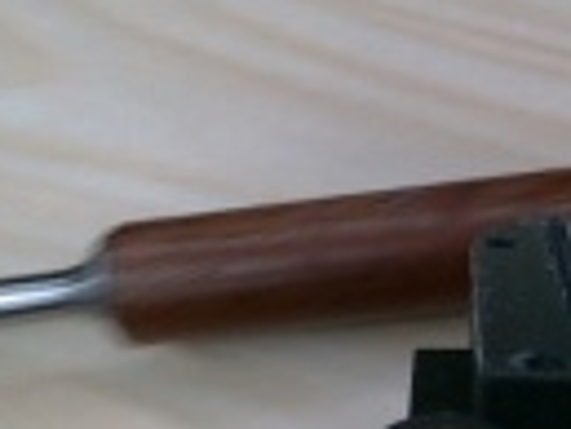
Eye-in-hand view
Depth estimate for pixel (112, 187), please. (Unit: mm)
In camera coordinates, pixel (112, 187) has a depth of 167 millimetres.
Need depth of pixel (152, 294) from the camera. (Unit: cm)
Pixel (152, 294) appears at a camera distance of 14 centimetres.
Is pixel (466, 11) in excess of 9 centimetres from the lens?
yes
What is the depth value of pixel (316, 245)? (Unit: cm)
Relative to the camera, pixel (316, 245) sits at a depth of 14 centimetres.
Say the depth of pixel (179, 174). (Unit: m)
Pixel (179, 174) appears at a camera distance of 0.17 metres.
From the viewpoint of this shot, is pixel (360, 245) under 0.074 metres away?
no
